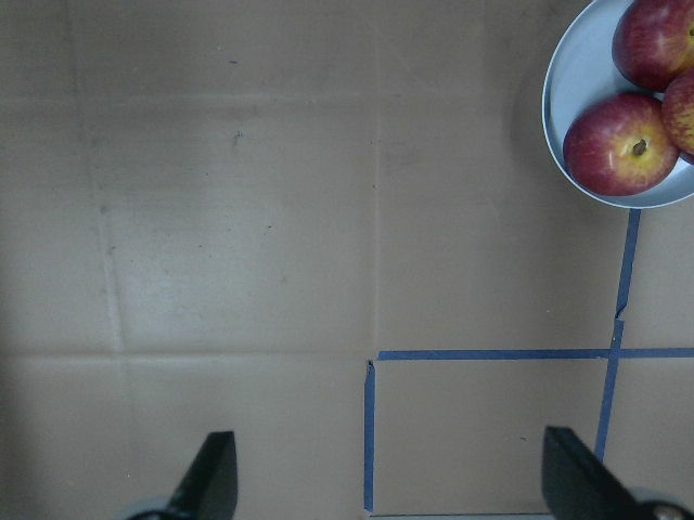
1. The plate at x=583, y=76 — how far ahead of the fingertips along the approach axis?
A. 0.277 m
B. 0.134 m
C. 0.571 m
A. 0.277 m
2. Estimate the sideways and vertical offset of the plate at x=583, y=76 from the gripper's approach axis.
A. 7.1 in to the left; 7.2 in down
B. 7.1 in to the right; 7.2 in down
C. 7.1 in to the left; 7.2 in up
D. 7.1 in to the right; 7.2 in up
D. 7.1 in to the right; 7.2 in up
